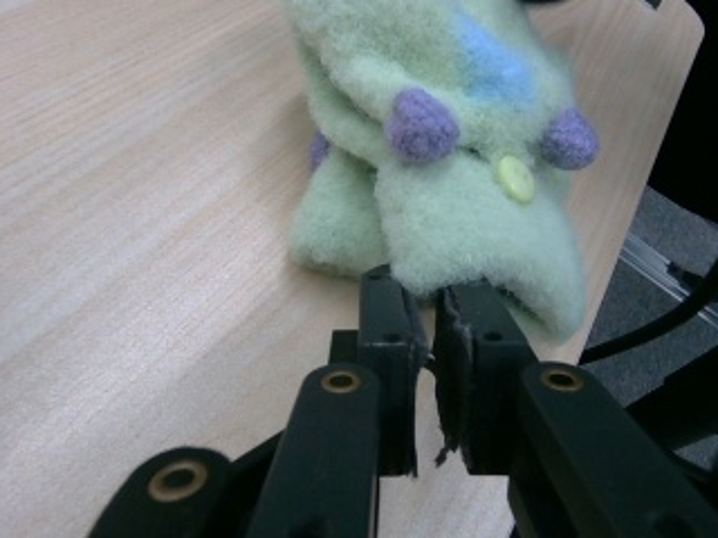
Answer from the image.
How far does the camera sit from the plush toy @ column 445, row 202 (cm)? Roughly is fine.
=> 9
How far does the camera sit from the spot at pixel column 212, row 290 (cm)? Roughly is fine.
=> 12
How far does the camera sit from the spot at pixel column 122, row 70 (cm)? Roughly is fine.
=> 14
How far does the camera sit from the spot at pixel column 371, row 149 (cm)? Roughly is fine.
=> 10
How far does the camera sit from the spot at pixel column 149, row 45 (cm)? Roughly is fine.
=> 15
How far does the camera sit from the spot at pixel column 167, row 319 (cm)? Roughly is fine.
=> 11
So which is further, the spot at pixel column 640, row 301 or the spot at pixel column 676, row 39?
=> spot at pixel column 640, row 301
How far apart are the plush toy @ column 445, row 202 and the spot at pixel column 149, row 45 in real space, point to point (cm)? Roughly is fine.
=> 11
